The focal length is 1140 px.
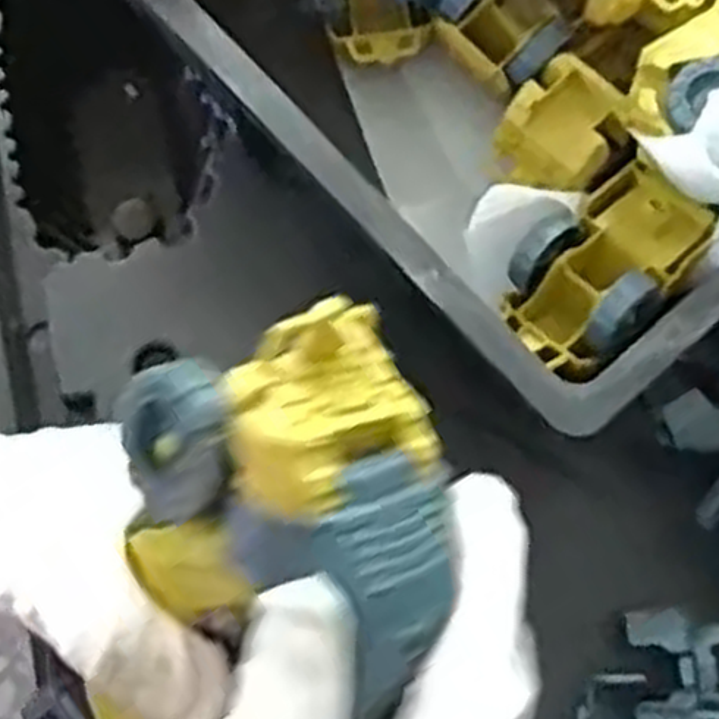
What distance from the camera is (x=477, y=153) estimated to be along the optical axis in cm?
56.9

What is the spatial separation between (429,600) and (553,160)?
0.30 metres

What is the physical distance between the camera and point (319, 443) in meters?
0.26

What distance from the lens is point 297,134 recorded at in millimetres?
498

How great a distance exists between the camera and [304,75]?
627 mm

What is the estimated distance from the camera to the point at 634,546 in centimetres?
53.0

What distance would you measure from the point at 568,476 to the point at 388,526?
0.995 ft

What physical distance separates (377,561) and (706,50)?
1.060 ft

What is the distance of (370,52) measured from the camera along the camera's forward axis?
56.5cm

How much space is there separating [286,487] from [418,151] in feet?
1.17

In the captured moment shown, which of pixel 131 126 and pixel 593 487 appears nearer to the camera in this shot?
pixel 593 487

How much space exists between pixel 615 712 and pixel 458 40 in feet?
1.06

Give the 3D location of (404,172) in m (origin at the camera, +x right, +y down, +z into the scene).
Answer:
(0.023, -0.096, 0.585)

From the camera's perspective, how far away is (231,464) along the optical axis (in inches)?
10.33

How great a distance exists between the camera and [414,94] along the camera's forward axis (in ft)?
1.94

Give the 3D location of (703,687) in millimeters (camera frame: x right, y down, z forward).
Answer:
(152, 145, 502)

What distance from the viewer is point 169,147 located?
0.70m

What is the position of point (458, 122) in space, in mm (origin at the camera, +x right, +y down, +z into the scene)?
(50, -120, 575)
